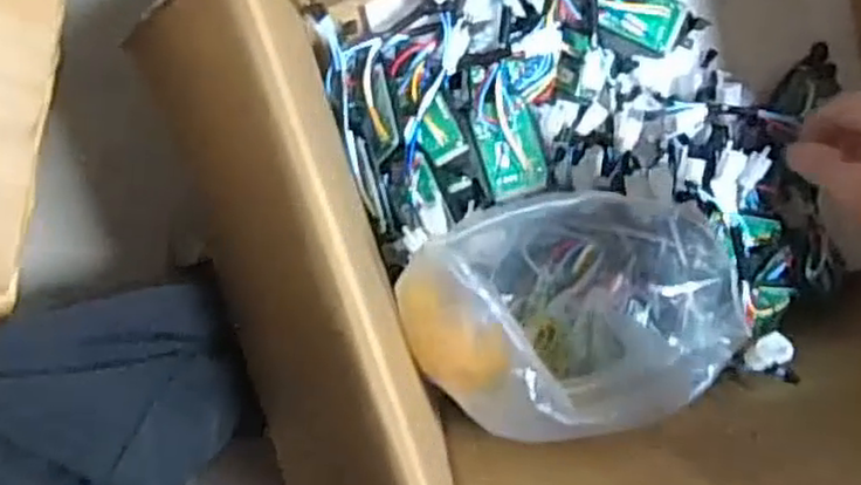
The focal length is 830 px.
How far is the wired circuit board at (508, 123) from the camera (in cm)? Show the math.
Edge pixels: (491, 64), (528, 194)
Real size ≈ 11.5 cm
Apparent size = √((528 - 491)² + (194 - 64)²) = 135 px
Depth = focal length × real size / apparent size = 830 × 11.5 / 135 = 70.7 cm
